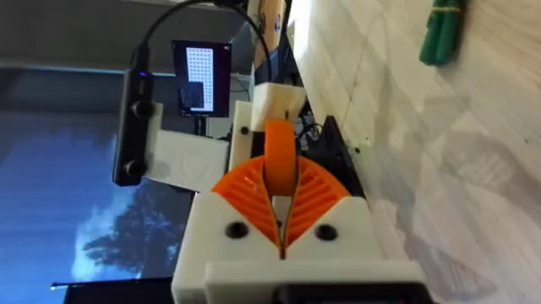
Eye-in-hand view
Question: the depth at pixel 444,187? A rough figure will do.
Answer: 0.3 m

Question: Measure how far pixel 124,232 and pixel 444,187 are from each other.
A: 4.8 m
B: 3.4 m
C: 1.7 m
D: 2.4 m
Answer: D: 2.4 m

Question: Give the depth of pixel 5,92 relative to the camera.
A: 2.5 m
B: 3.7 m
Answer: A: 2.5 m

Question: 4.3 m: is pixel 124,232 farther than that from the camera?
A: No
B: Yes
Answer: A: No

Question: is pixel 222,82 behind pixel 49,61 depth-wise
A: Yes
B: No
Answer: B: No

